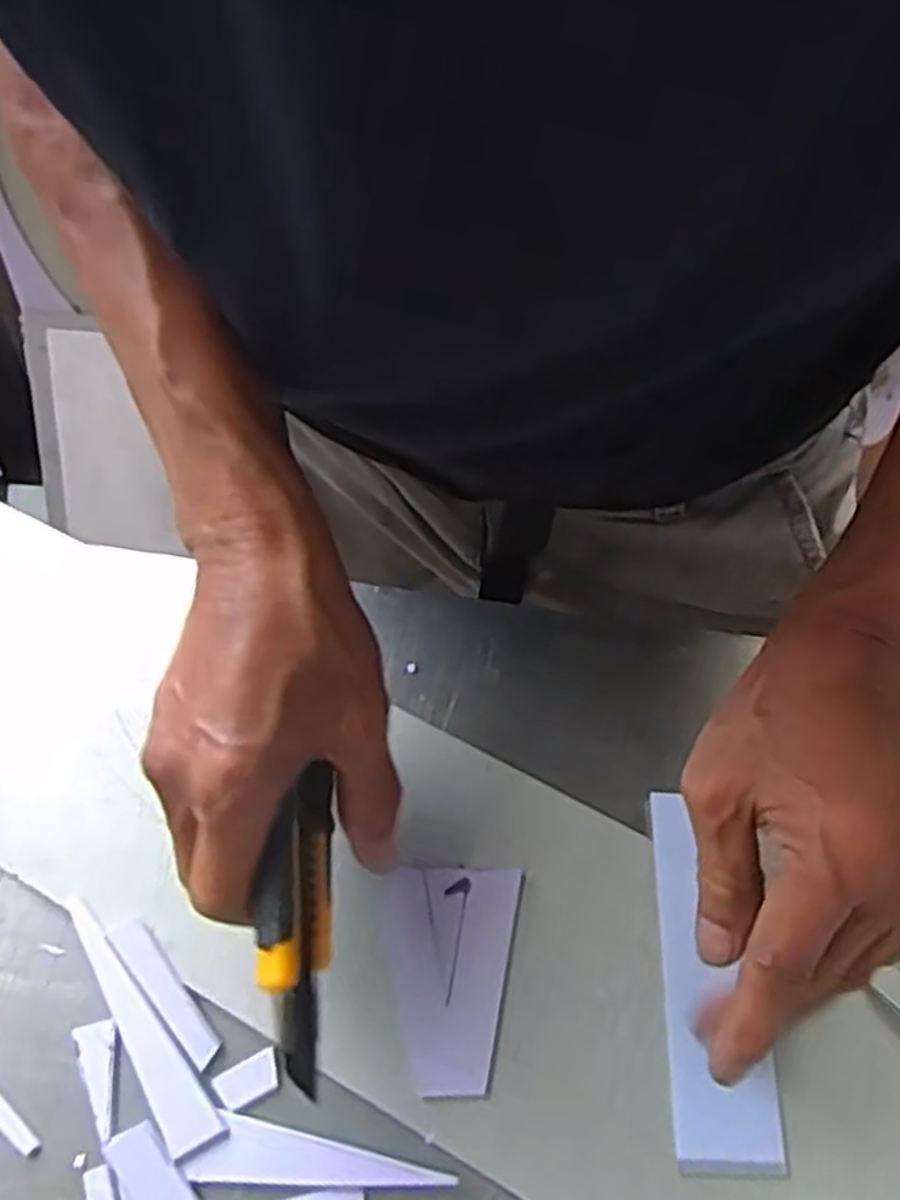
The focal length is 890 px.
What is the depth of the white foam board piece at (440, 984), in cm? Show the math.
Edge pixels: (449, 867), (444, 1099)
Real size: about 9.0 cm
Size in pixels = sqrt((449 - 444)^2 + (1099 - 867)^2) = 232 px
Depth = focal length * real size / size in pixels = 890 * 9.0 / 232 = 34.5 cm
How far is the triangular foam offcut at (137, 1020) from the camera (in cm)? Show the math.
Edge pixels: (66, 903), (205, 1146)
Real size: about 10.7 cm
Size in pixels = sqrt((205 - 66)^2 + (1146 - 903)^2) = 280 px
Depth = focal length * real size / size in pixels = 890 * 10.7 / 280 = 34.0 cm
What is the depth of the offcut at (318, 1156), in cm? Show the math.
Edge pixels: (182, 1166), (457, 1177)
Real size: about 9.8 cm
Size in pixels = sqrt((457 - 182)^2 + (1177 - 1166)^2) = 275 px
Depth = focal length * real size / size in pixels = 890 * 9.8 / 275 = 31.7 cm
